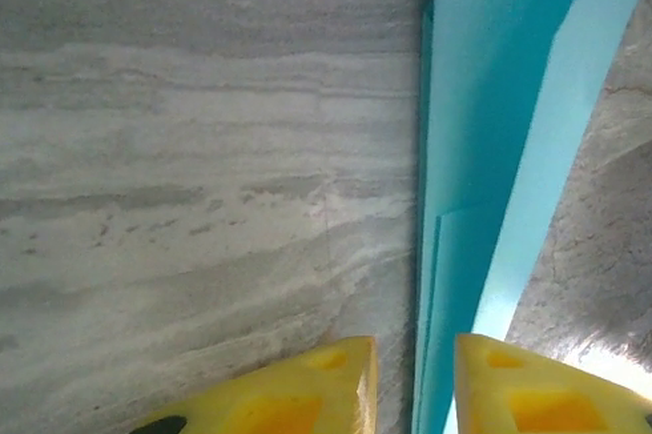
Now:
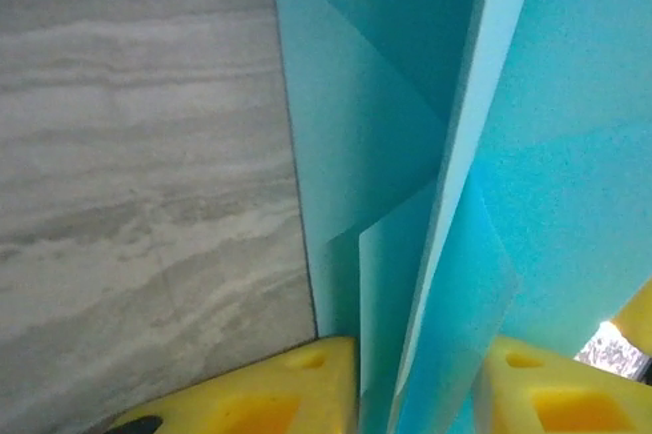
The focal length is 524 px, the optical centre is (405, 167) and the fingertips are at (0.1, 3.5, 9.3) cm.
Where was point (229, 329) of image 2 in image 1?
[360, 285]
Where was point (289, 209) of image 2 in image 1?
[410, 200]
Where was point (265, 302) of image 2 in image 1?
[386, 270]
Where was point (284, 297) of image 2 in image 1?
[398, 269]
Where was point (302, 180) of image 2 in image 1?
[422, 179]
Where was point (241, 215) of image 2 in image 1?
[380, 198]
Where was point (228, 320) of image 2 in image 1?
[360, 278]
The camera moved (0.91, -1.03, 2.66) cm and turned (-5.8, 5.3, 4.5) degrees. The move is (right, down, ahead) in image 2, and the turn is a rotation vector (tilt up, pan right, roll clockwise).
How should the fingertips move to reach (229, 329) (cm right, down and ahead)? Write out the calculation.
Match in image 1: (360, 285)
Lens distortion: small
Corrected for the turn = (360, 285) rotated by (5.8, -5.3, -4.5) degrees = (319, 236)
Shift in y = 236 - 329 = -93 px
Pixels from centre = 236 - 167 = 69 px
Depth = (focal length · move down - pixels from centre · move ahead) / shift = (524 · (-1.03) - 69 · 2.66) / (-93) = (-539.72 - 183.54) / (-93) = -723.26 / (-93) = 7.8 cm
Right of the camera = (x - centre x) · depth / focal length = (229 - 405) · 7.8 / 524 = -2.6 cm
Down from the camera = (y - centre y) · depth / focal length = (329 - 167) · 7.8 / 524 = 2.4 cm
Offset = (right, down, depth) - fingertips = (-2.6, 2.4, 7.8) - (0.1, 3.5, 9.3) = (-2.7, -1.1, -1.5) cm
Would the fingertips close on that exact spot? maybe
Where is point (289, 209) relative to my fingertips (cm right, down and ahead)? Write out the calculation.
Match in image 1: (410, 200)
Lens distortion: small
Corrected for the turn = (410, 200) rotated by (5.8, -5.3, -4.5) degrees = (362, 148)
Shift in x = 362 - 289 = 73 px
Pixels from centre = 362 - 405 = -43 px
Depth = (focal length · move right - pixels from centre · move ahead) / shift = (524 · 0.91 - (-43) · 2.66) / 73 = (476.84 - (-114.38)) / 73 = 591.22 / 73 = 8.1 cm
Right of the camera = (x - centre x) · depth / focal length = (289 - 405) · 8.1 / 524 = -1.8 cm
Down from the camera = (y - centre y) · depth / focal length = (209 - 167) · 8.1 / 524 = 0.6 cm
Offset = (right, down, depth) - fingertips = (-1.8, 0.6, 8.1) - (0.1, 3.5, 9.3) = (-1.9, -2.9, -1.2) cm
Would the fingertips close on that exact spot? no
